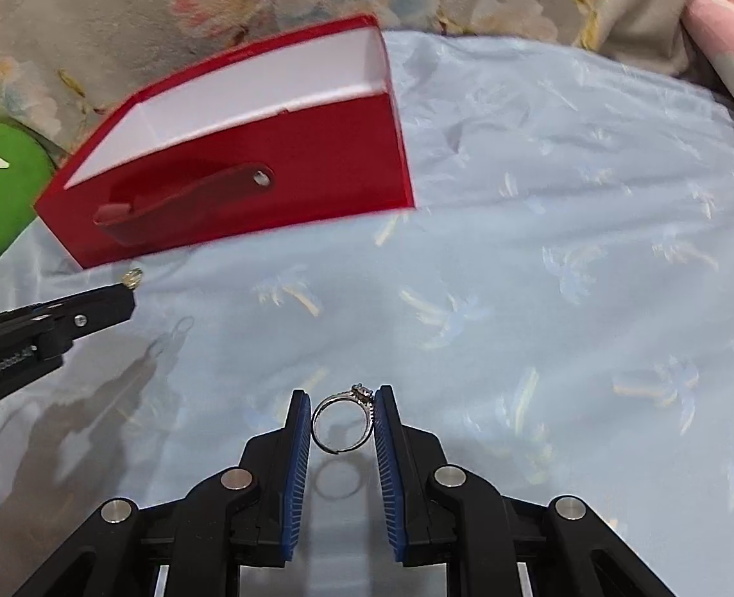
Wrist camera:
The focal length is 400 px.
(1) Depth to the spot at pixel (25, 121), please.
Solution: 46.2cm
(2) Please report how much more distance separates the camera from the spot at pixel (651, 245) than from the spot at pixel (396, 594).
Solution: 9.7cm
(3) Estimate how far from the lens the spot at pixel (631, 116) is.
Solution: 34.2cm
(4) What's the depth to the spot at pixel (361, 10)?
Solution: 43.7cm
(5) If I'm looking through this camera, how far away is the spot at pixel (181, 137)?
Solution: 47.1cm
